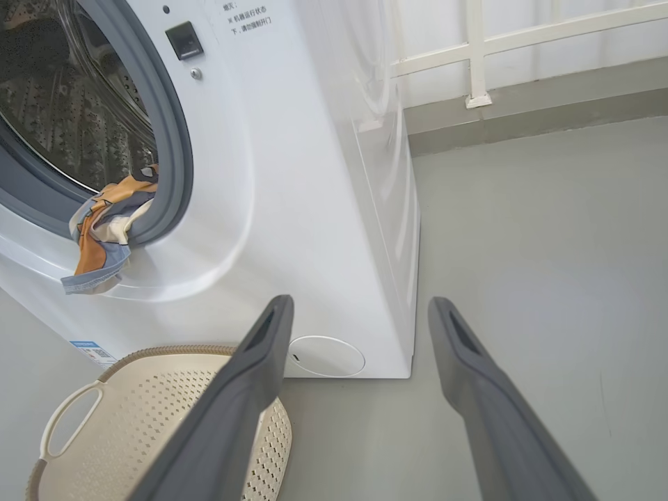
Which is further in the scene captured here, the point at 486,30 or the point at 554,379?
the point at 486,30

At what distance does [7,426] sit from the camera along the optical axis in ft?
2.278

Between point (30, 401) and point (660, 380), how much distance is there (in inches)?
43.65

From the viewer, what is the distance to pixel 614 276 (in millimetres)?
502

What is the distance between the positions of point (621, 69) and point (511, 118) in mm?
352

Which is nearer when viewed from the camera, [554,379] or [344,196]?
[344,196]

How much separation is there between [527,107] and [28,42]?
103.1 centimetres

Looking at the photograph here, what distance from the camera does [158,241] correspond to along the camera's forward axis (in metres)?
0.413

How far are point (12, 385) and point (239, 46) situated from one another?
991 mm

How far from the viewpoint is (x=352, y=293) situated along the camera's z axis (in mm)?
374

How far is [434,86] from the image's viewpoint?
992mm

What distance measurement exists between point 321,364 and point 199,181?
0.979ft

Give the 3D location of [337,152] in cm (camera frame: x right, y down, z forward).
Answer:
(0.3, -7.8, 26.9)

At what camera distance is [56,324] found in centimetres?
56.8

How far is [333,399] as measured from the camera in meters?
0.512

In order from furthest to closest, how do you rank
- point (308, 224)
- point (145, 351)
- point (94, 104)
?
point (94, 104) > point (145, 351) > point (308, 224)

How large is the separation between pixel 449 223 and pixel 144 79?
0.612m

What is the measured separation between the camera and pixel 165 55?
265 millimetres

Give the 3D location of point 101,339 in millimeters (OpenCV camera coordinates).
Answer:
(-385, 147, 572)

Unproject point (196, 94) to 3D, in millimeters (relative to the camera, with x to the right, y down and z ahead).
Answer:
(-113, -129, 281)

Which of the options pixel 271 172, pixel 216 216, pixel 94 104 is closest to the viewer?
pixel 271 172

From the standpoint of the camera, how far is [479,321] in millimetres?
527

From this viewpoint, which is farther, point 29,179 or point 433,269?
point 433,269
